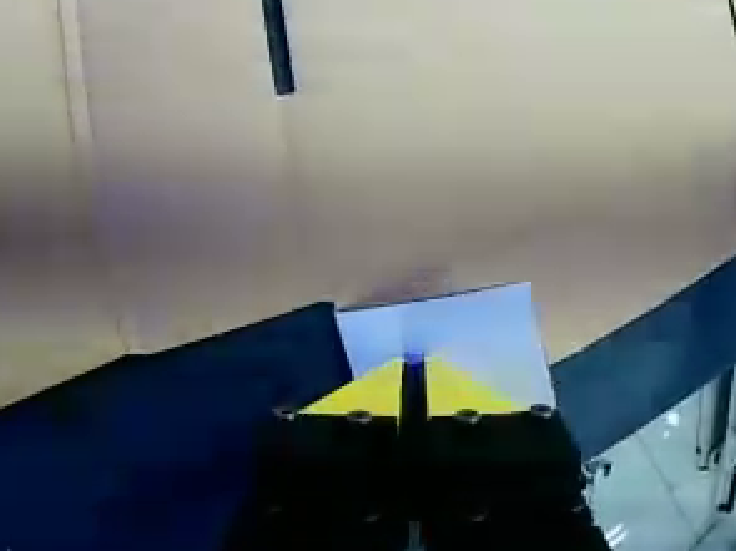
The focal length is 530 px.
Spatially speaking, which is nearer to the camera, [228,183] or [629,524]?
[228,183]

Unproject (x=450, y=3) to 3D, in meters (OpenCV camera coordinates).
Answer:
(0.020, -0.066, 0.115)

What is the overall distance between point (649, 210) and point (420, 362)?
0.315 ft

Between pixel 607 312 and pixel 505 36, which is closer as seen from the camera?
pixel 505 36

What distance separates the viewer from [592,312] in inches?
5.85

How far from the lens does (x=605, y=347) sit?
0.519 feet

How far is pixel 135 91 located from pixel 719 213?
198 millimetres

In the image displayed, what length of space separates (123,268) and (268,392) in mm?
42

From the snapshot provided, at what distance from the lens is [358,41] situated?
0.109 meters

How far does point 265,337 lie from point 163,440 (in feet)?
0.114

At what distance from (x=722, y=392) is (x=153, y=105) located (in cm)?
194.0

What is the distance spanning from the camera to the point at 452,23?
4.58 inches

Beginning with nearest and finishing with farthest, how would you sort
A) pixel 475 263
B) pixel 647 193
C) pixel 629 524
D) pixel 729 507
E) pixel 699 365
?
1. pixel 475 263
2. pixel 647 193
3. pixel 699 365
4. pixel 629 524
5. pixel 729 507

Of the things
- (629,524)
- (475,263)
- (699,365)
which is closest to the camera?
(475,263)

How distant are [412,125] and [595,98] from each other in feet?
0.201

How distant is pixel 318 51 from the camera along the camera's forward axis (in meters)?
0.106

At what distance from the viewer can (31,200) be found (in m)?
0.091

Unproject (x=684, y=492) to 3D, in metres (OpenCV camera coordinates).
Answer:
(1.126, 0.876, 1.593)

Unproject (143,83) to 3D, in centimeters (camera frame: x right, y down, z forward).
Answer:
(-4.6, -3.6, 9.4)

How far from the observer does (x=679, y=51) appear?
149mm

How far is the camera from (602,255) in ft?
0.482

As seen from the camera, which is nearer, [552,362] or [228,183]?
[228,183]

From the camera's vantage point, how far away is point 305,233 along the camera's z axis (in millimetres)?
113
